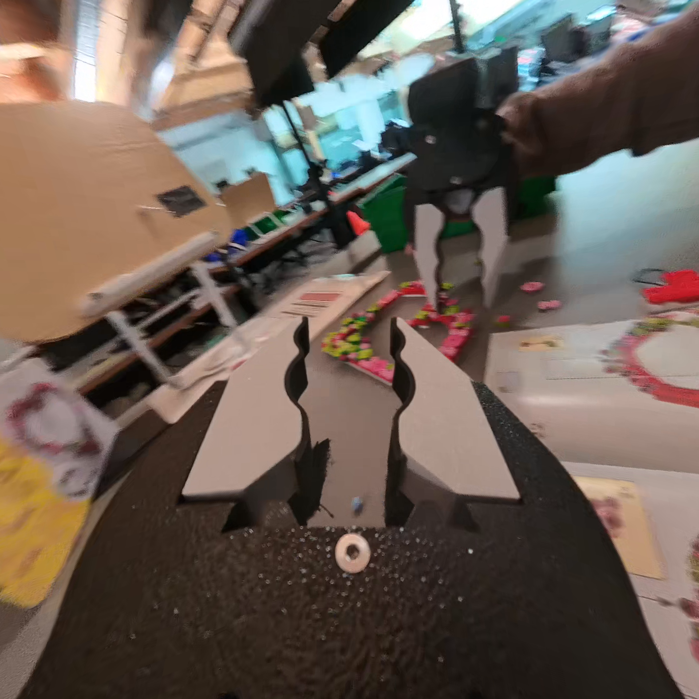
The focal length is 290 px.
Q1. Need the closer of the spot at 567,457 and the spot at 684,153 to the camera.
A1. The spot at 567,457

Q2. Depth to the spot at 337,229, please.
A2. 74.3 centimeters

Q3. distance camera the spot at 299,211
A3. 242.4 centimeters

Q4. Along the viewing direction, how far away is the spot at 595,206?
A4. 37.3 centimeters

